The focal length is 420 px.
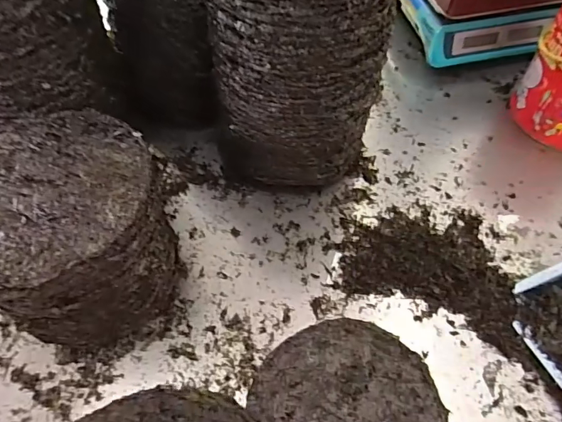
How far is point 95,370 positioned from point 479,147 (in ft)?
1.962

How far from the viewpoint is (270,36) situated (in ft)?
1.304

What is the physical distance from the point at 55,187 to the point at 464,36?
2.048ft

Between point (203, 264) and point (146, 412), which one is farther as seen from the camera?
point (203, 264)

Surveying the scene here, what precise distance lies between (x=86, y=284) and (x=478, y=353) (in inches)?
16.44

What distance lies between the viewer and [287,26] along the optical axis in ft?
1.268

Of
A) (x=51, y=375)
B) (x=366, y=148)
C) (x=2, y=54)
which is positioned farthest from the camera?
(x=366, y=148)

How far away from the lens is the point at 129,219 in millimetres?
375

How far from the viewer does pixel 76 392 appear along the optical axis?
0.451m

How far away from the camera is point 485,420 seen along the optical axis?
429mm

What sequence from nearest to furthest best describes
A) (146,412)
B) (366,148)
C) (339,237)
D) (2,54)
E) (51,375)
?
(146,412) < (2,54) < (51,375) < (339,237) < (366,148)

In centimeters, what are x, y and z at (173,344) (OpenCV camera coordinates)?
(-12.3, 15.3, 47.9)

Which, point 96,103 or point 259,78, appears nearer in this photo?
point 259,78

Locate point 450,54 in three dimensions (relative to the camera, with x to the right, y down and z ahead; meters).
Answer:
(0.274, -0.253, 0.688)

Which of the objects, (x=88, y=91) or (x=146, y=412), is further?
(x=88, y=91)

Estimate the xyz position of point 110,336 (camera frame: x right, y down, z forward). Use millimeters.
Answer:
(-189, 140, 465)

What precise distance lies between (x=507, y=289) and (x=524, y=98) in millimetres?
311

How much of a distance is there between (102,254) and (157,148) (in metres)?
0.301

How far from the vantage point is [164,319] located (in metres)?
0.496

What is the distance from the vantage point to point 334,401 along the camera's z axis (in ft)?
1.426

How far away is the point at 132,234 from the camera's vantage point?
1.250ft

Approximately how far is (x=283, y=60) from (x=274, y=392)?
1.112 feet

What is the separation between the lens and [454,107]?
0.678 meters
